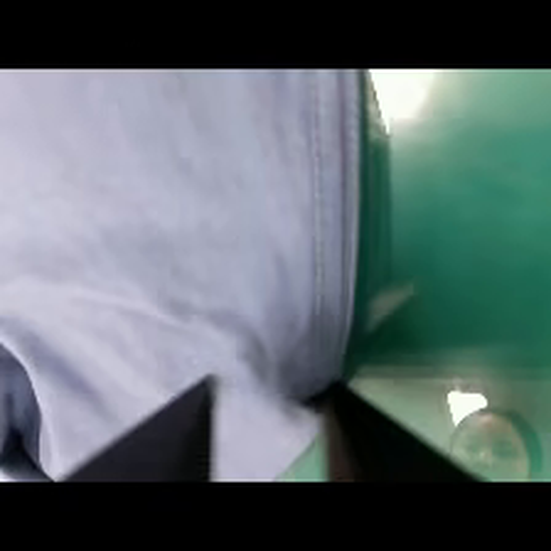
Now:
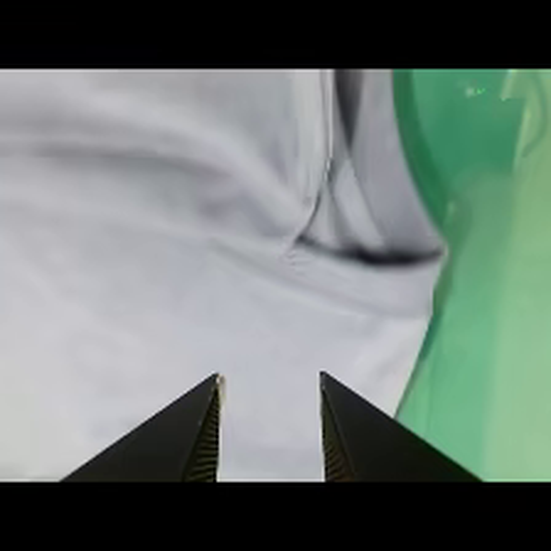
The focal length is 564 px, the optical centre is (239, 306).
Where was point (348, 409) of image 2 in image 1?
on the gripper
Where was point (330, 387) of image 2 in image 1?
on the gripper
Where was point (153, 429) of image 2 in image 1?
on the gripper
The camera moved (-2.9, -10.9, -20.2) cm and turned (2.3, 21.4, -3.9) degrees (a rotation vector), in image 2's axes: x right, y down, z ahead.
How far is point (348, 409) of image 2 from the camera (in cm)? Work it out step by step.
Match in image 1: it moves with the camera, so can't triangulate
Depth by eye: about 13.6 cm
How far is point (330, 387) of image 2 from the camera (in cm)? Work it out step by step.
Match in image 1: it moves with the camera, so can't triangulate
Depth by eye: about 15.2 cm
